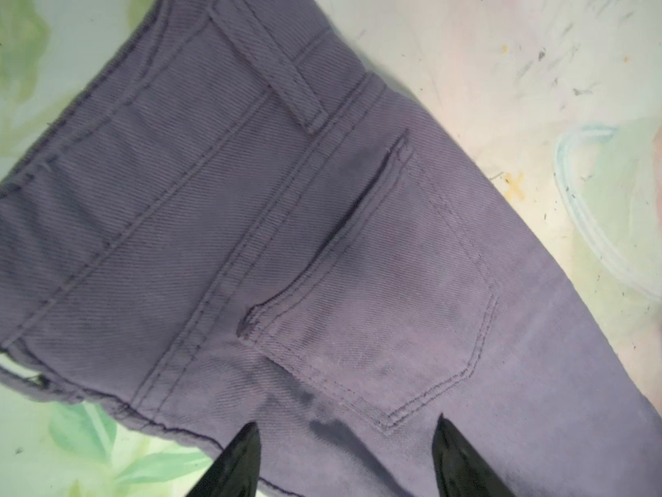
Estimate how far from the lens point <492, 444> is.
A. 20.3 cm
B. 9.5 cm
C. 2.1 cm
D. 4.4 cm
A
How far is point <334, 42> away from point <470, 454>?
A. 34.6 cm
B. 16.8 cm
B
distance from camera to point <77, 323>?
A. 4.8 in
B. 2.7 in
A
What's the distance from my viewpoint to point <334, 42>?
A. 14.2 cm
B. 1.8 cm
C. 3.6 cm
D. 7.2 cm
A
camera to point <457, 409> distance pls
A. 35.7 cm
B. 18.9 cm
B
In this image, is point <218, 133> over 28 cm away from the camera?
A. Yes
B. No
B
